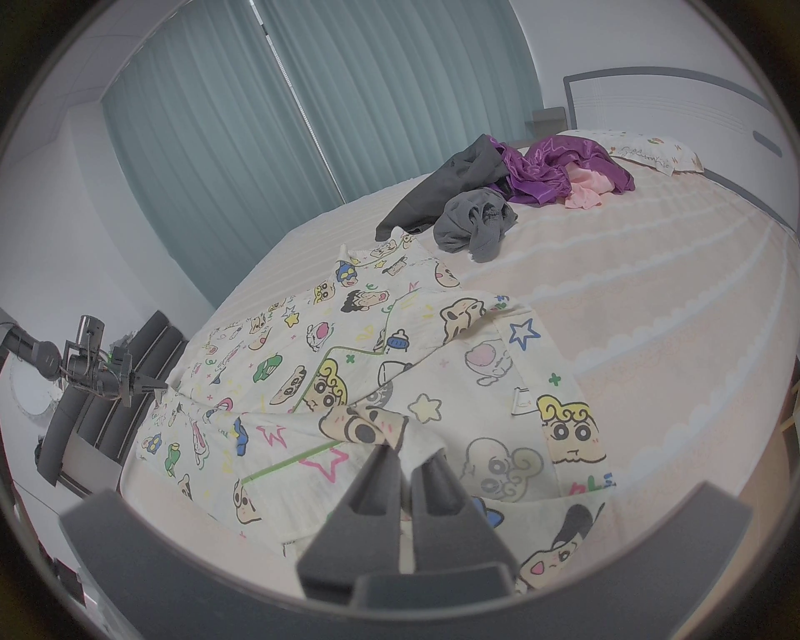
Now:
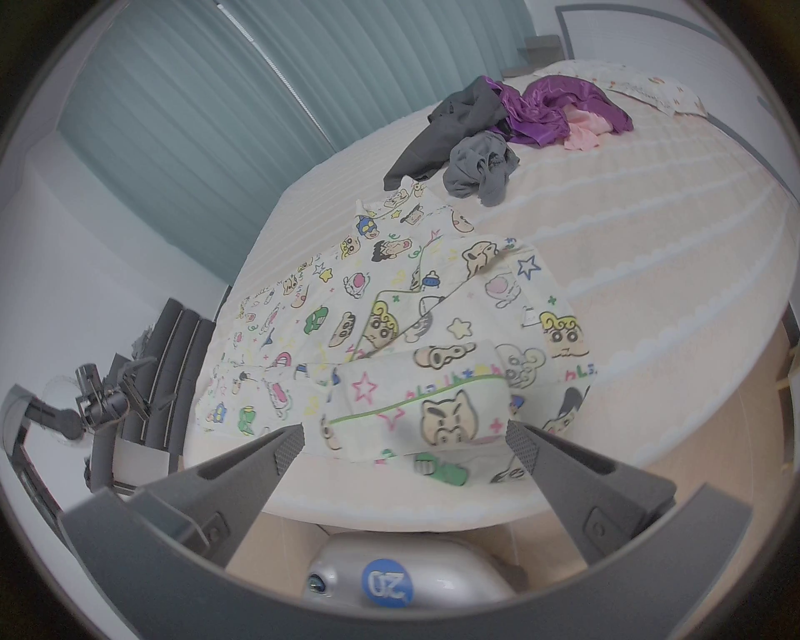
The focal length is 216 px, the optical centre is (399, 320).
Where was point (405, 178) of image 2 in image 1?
[396, 228]
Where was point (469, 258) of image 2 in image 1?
[449, 318]
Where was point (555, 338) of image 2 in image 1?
[558, 434]
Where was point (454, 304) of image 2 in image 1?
[422, 375]
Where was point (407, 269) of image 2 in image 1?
[376, 325]
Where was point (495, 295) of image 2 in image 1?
[477, 368]
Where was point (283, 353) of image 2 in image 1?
[226, 399]
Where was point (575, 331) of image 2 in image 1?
[586, 425]
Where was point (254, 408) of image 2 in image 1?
[179, 447]
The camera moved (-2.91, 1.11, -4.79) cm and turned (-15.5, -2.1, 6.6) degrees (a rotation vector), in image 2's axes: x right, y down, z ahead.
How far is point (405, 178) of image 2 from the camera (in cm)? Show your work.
Same point in image 1: (396, 228)
Lens distortion: too large to triangulate
Depth by eye ≈ 35.9 cm
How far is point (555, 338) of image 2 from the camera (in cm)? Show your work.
Same point in image 1: (558, 434)
Lens distortion: too large to triangulate
Depth by eye ≈ 15.1 cm
